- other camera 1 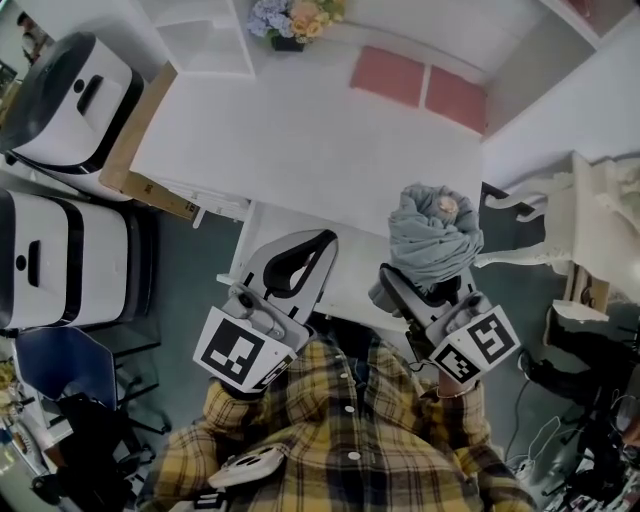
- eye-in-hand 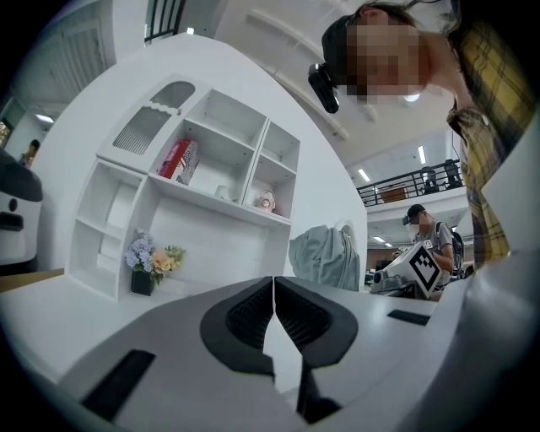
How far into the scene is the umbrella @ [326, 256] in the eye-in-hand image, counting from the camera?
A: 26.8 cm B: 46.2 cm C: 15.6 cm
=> C
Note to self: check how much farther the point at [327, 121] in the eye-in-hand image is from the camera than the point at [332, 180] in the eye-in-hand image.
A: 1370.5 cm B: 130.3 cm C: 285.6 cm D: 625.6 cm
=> C
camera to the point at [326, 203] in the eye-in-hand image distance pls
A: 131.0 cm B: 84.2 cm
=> A
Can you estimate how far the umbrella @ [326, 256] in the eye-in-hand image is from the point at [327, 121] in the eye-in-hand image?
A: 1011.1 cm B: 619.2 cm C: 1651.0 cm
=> B
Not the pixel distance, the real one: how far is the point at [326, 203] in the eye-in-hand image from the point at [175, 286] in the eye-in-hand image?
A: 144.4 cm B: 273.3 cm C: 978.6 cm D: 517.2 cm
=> A
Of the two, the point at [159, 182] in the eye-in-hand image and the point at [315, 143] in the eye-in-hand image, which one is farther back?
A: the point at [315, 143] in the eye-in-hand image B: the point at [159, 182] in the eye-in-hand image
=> A
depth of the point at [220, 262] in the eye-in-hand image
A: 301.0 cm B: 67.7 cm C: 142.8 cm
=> B
